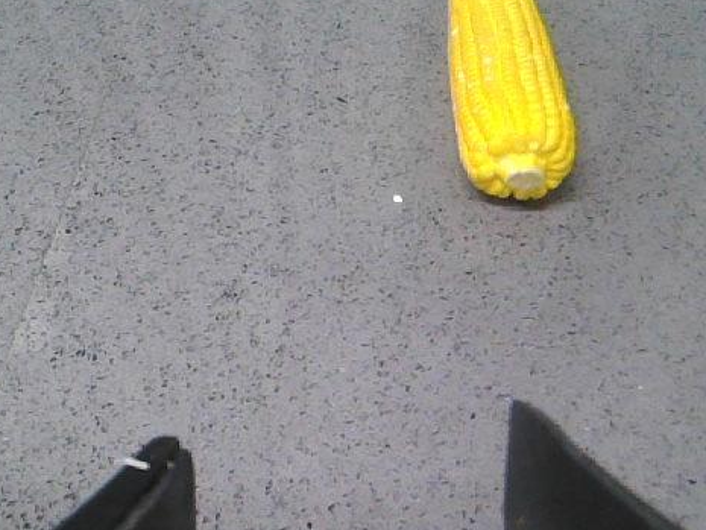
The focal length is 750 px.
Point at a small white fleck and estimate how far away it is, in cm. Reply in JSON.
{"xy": [398, 199], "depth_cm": 35.4}
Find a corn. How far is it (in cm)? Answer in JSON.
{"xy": [510, 72], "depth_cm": 33.9}
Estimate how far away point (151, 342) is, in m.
0.31
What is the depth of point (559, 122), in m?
0.33
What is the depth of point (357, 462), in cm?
27.8
